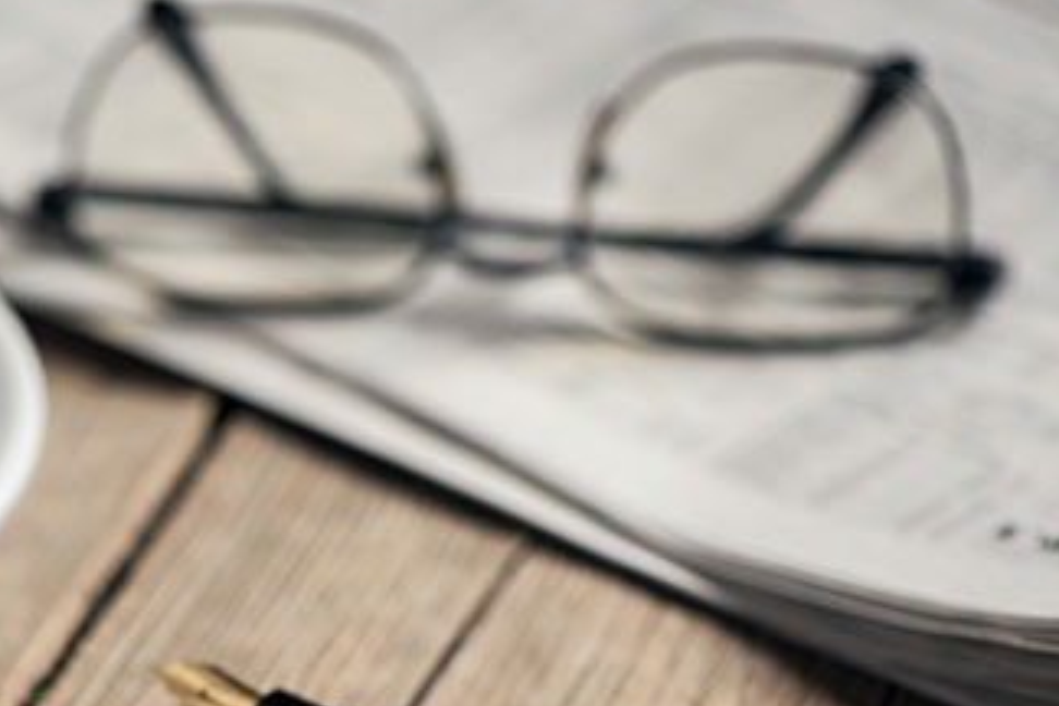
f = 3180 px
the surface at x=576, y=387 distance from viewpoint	422 millimeters.
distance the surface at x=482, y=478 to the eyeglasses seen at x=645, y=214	62 millimeters.
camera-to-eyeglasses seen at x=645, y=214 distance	450 millimeters.
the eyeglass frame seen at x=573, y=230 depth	444 millimeters.
